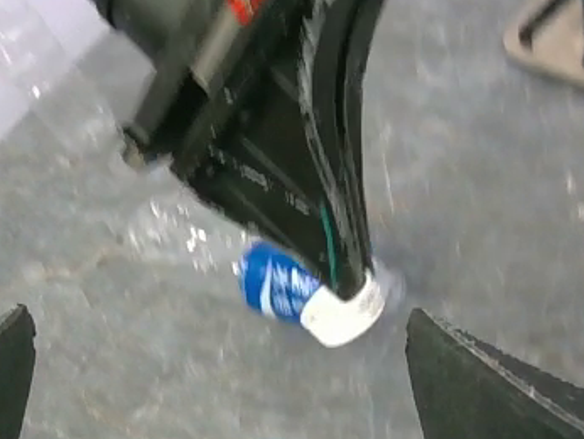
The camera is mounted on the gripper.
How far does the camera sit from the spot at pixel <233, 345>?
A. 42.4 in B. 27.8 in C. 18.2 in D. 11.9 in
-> C
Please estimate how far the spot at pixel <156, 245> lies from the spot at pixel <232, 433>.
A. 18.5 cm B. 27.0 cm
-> A
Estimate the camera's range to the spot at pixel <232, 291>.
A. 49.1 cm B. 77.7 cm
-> A
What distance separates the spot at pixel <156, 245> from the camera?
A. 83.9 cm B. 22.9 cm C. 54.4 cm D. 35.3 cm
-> C
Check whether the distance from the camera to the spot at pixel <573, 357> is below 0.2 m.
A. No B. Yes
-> A
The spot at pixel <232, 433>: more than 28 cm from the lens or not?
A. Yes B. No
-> A
